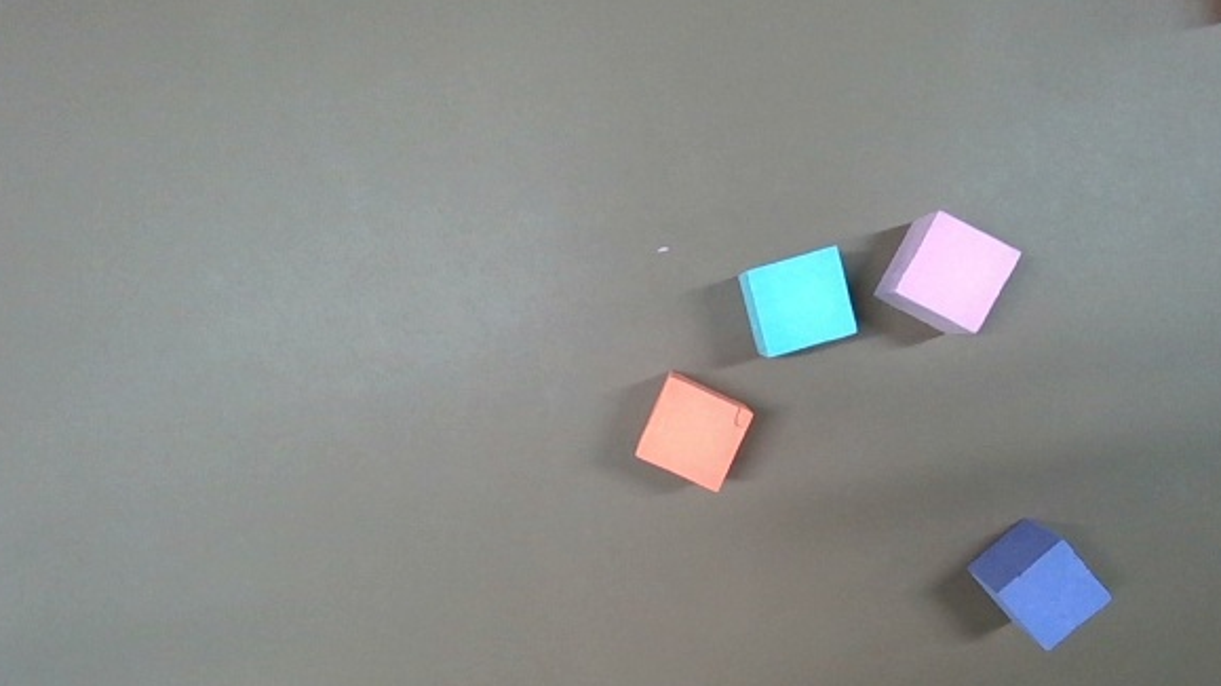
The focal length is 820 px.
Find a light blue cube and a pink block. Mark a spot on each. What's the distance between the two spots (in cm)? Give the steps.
Light blue cube: pixel (798, 300), depth ~ 54.0 cm
Pink block: pixel (947, 275), depth ~ 53.3 cm
Offset in the image plane ~ 9.8 cm
Depth offset = 54.0 - 53.3 = 0.7 cm
Distance = sqrt(offset in the image plane**2 + depth offset**2) = sqrt(9.8**2 + 0.7**2) = 9.8 cm
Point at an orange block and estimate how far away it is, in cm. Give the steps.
Location: (694, 429)
Edge pixels: (652, 413), (736, 452)
Size in pixels = sqrt((736 - 652)**2 + (452 - 413)**2) = 93 px
Real size ~ 6.3 cm
Distance = focal length * real size / size in pixels = 820 * 6.3 / 93 = 55.5 cm
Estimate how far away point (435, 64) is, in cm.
57.5
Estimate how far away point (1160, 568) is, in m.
0.622
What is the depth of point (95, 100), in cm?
58.3
